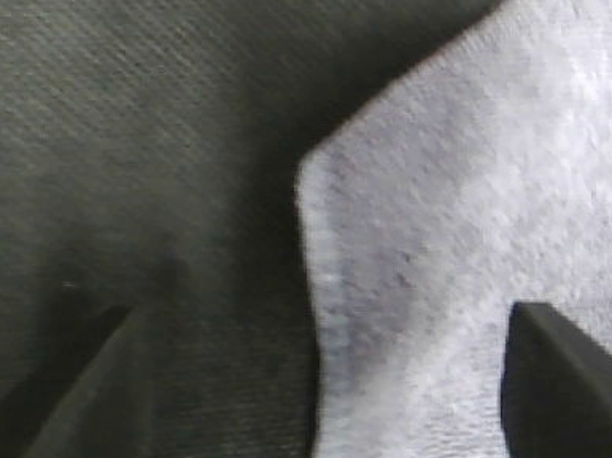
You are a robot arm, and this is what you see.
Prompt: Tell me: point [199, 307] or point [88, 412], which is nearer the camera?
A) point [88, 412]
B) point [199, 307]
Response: A)

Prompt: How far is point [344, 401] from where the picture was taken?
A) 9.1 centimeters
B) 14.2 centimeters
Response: B)

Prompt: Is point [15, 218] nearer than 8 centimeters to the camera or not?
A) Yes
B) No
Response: B)

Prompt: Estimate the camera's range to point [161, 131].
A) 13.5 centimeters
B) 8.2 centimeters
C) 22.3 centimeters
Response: A)

